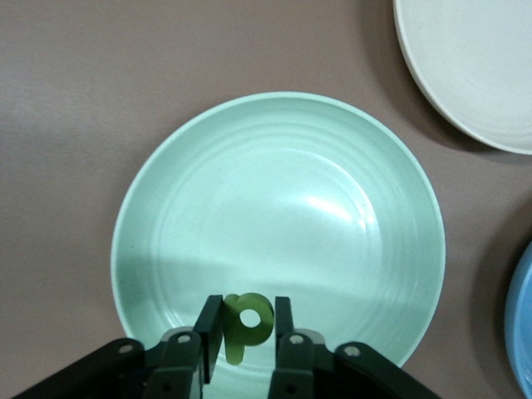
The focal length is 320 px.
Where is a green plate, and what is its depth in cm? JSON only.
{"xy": [332, 166], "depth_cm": 20.6}
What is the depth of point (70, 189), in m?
0.195
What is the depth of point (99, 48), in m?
0.190
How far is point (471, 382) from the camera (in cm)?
24.2
